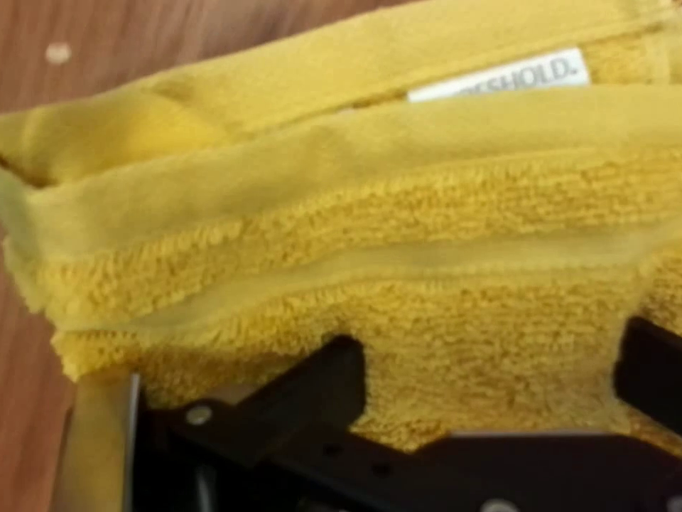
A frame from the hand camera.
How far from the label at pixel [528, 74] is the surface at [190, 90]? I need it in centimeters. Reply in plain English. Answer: Straight-line distance, the surface at [190, 90] to the label at pixel [528, 74]: 8.3 cm.
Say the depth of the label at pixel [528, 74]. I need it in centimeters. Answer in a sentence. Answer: The range from the camera to the label at pixel [528, 74] is 12.6 cm.
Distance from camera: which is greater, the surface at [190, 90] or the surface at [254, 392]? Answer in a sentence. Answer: Between the surface at [254, 392] and the surface at [190, 90], the one that lies farther from the camera is the surface at [190, 90].
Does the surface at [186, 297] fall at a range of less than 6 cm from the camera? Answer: nope
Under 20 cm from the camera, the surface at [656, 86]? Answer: yep
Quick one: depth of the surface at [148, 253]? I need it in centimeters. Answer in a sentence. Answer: The surface at [148, 253] has a depth from the camera of 13.7 cm.
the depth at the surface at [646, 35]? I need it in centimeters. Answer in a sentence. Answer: The camera depth at the surface at [646, 35] is 12.4 cm.
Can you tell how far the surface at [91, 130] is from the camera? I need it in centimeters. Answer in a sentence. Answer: The estimated depth of the surface at [91, 130] from the camera is 13.3 cm.
